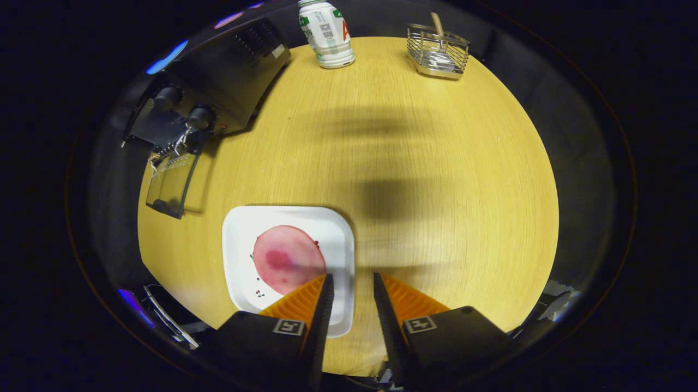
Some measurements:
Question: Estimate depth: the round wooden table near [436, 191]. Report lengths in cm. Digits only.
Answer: 15.9

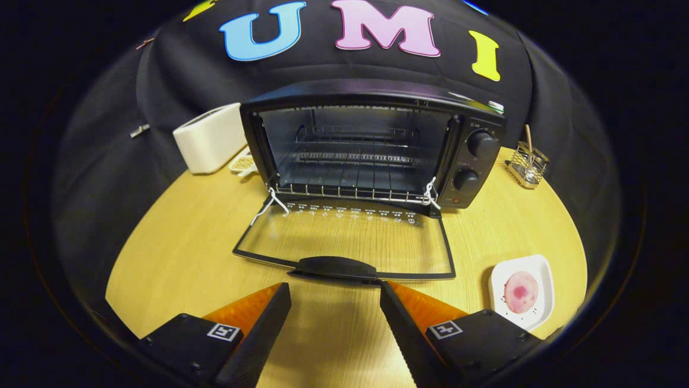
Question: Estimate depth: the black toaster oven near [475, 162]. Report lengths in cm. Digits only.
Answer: 21.7

